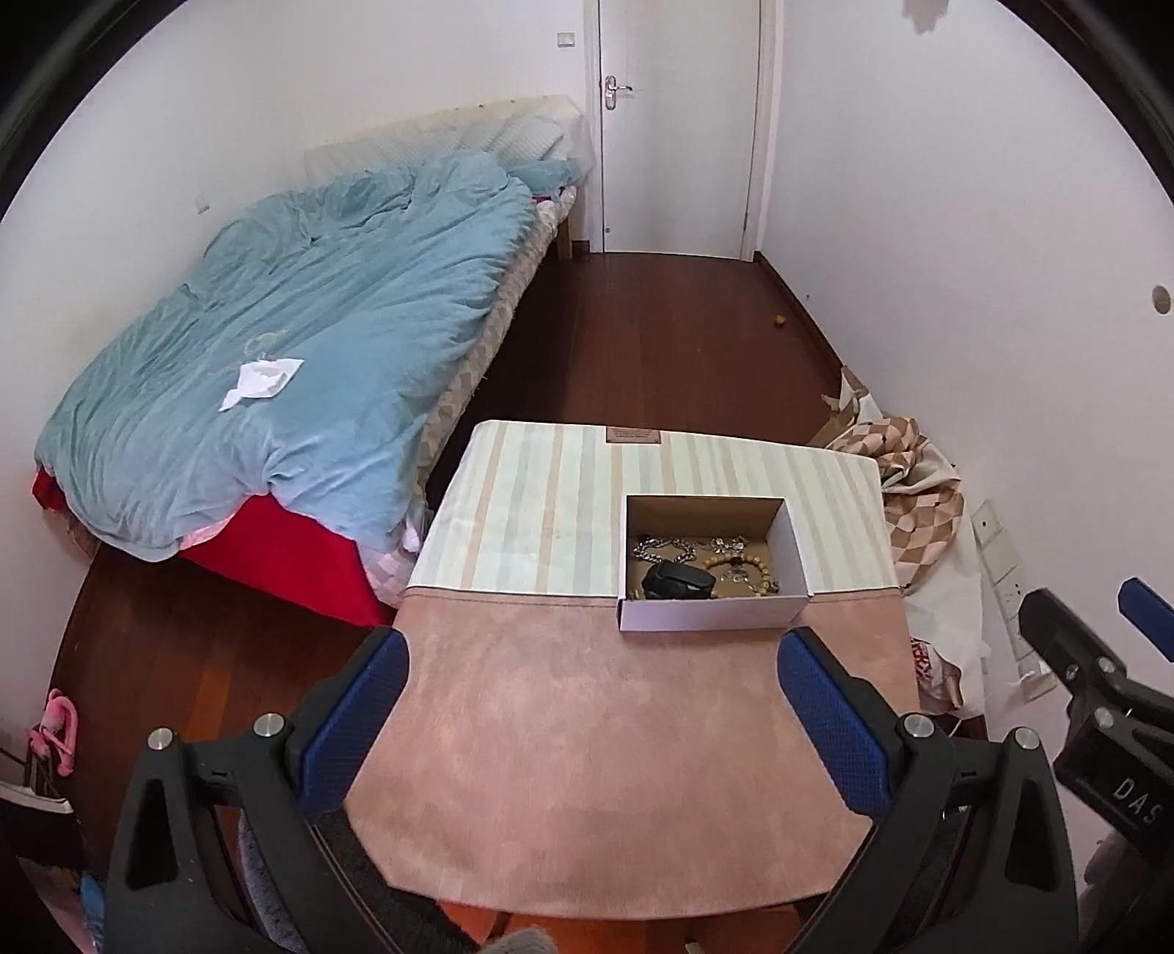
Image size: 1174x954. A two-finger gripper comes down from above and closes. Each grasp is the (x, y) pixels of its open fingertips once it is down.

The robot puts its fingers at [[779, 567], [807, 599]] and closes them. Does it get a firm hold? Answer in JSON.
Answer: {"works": false, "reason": "slips"}

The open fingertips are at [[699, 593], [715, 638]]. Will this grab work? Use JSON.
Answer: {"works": true}

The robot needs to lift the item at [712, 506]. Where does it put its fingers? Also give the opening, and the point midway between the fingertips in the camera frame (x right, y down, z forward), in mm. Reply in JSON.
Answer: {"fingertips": [[722, 639], [724, 591]], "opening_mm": 51, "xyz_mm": [124, 108, 394]}

